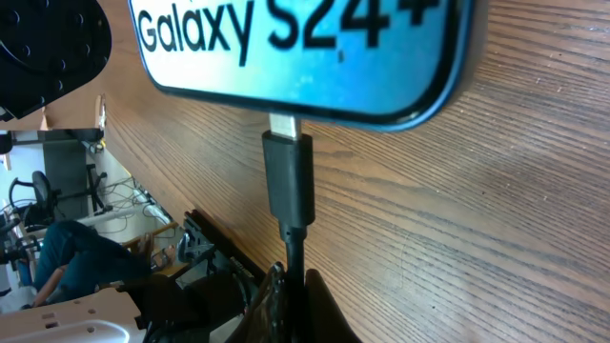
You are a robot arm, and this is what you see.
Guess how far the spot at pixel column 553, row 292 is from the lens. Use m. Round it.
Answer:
0.21 m
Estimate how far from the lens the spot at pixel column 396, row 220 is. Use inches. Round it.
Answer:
11 in
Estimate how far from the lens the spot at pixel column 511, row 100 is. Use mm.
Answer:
208 mm
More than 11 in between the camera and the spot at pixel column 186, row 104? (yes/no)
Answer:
Yes
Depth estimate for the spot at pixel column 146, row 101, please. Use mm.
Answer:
565 mm
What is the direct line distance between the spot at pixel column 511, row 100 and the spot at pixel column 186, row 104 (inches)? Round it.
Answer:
17 in
